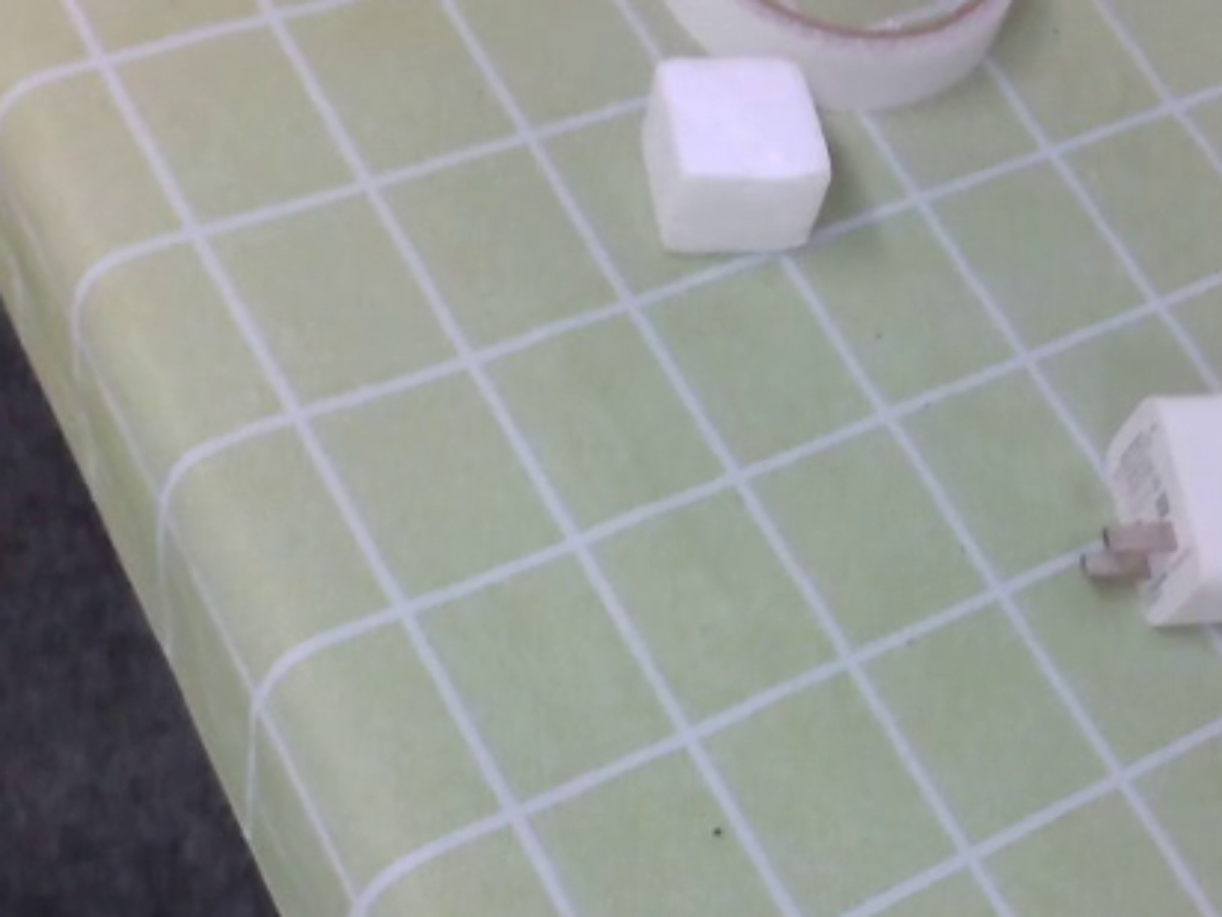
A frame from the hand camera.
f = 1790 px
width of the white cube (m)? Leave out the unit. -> 0.040
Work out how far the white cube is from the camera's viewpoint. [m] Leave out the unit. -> 0.380
